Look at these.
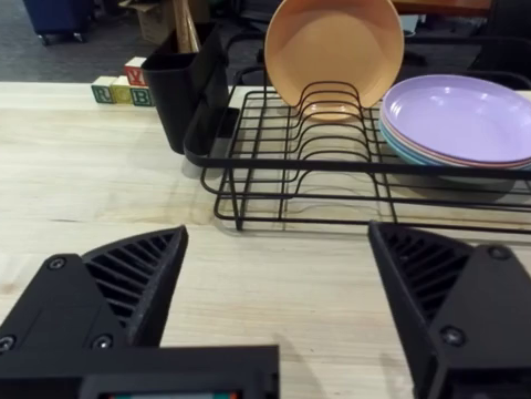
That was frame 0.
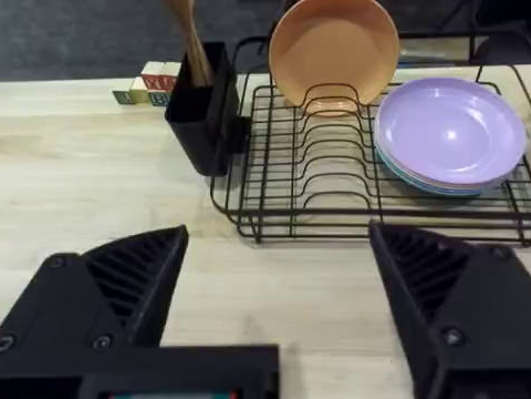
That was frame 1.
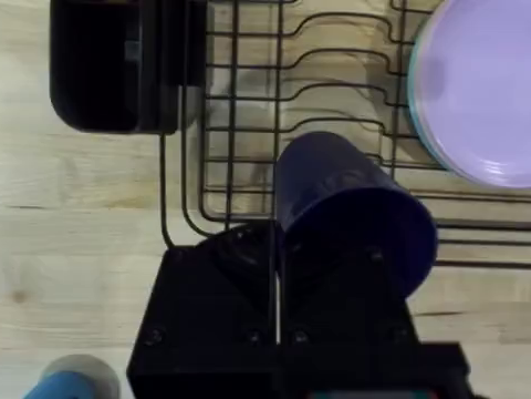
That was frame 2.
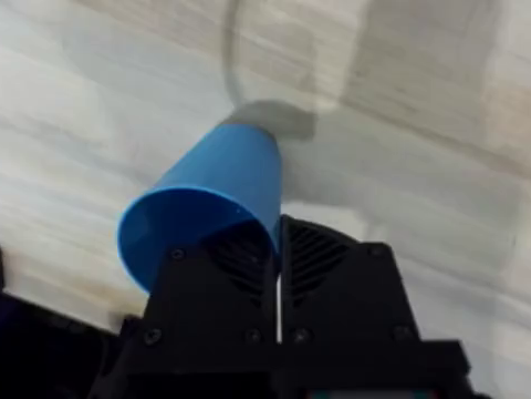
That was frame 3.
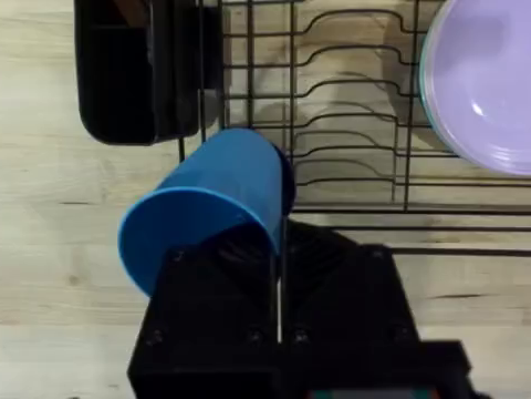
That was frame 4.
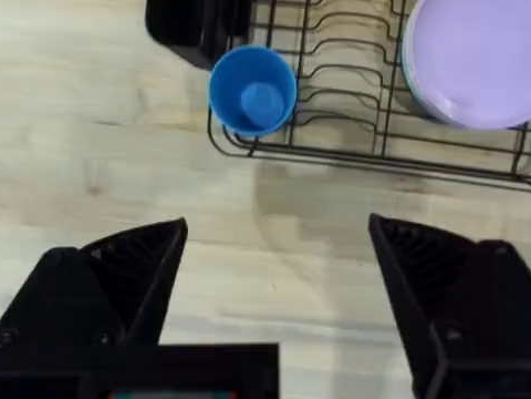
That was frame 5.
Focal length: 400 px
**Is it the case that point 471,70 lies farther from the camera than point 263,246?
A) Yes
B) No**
B

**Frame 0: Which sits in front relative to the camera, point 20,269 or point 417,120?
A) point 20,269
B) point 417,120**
A

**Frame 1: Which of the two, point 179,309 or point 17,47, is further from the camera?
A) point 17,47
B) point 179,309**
A

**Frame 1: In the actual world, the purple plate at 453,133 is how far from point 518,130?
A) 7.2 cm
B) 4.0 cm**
A

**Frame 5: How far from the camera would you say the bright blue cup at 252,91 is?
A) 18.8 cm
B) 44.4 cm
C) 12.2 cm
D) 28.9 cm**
B

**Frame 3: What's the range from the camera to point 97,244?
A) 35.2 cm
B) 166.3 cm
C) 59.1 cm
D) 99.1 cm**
A

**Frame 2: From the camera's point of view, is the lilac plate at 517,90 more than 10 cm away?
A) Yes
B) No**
A

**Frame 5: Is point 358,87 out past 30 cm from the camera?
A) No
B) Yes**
B

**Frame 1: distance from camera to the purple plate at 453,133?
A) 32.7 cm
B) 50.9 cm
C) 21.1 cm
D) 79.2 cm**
B

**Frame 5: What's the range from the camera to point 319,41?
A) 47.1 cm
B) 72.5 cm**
A

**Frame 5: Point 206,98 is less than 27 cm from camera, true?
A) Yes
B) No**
B

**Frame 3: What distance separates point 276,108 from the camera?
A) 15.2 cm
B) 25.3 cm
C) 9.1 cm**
B

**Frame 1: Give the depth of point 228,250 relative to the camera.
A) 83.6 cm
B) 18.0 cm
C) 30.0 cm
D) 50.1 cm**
D

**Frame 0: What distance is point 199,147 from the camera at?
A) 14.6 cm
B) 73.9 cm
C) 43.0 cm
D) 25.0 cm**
C

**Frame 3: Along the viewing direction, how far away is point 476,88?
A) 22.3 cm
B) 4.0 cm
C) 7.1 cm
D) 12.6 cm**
A

